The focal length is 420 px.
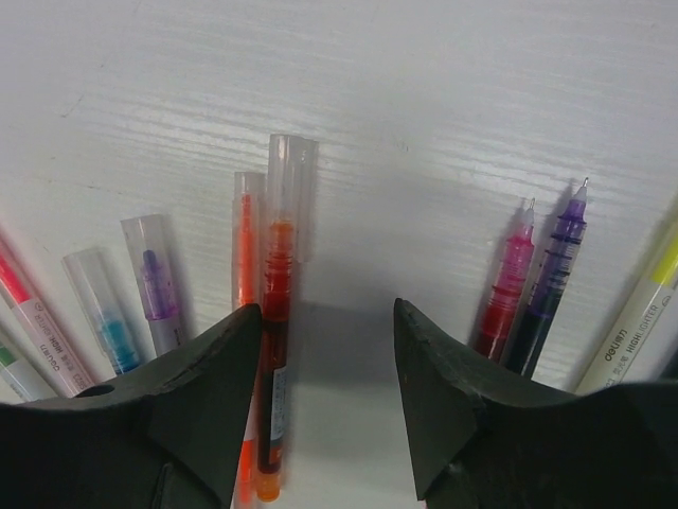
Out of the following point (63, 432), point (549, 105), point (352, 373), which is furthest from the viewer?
point (352, 373)

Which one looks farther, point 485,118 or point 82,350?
point 82,350

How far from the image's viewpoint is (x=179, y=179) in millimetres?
153

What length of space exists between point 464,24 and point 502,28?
1.2 cm

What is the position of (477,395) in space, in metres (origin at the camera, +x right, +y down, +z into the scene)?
(0.023, 0.023, 0.069)

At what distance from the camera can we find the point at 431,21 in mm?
135

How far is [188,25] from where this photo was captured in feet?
0.470

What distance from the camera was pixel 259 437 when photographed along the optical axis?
162 millimetres

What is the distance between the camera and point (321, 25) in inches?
5.46

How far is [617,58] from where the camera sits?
0.131 metres

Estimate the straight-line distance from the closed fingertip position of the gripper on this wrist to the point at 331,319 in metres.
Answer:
0.008

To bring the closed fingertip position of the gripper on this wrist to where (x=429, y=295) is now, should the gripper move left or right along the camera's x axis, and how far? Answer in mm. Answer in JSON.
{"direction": "right", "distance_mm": 37}

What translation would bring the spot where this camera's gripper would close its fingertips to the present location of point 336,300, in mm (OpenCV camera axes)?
(4, -3, 5)

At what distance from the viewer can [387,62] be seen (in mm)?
138

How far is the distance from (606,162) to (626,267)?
3.6 cm

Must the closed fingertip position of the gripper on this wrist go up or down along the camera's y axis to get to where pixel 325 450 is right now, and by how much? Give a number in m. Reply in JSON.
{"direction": "down", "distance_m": 0.057}

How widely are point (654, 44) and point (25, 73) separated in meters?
0.215

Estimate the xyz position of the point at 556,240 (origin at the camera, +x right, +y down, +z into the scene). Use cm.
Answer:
(7.2, -0.6, 13.9)

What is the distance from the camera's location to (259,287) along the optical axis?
0.154 m

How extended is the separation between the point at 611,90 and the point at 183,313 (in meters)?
0.168

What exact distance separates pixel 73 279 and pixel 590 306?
7.56 inches

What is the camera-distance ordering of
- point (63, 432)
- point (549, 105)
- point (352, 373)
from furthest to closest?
1. point (352, 373)
2. point (549, 105)
3. point (63, 432)

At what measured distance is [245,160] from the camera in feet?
0.489

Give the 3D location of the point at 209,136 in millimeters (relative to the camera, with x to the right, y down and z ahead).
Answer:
(-47, -43, 149)

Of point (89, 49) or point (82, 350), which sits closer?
point (89, 49)

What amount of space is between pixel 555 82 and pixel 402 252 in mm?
74
